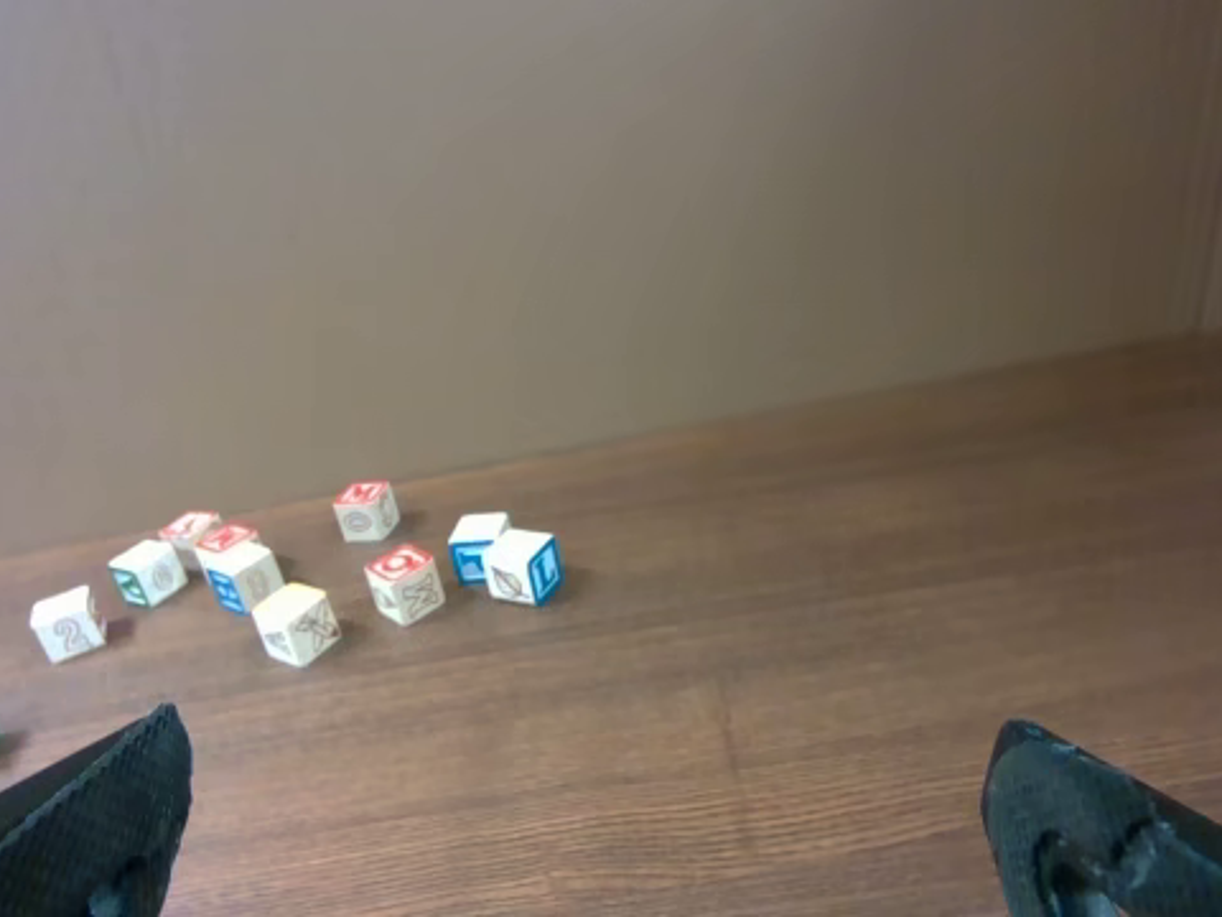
**How far does the camera sit from the small pale wooden cube seen at <299, 627> (centimetres)?**
43.6cm.

**open gripper how much for the small pale wooden cube seen at <299, 627> (centimetres)?**
3.8cm.

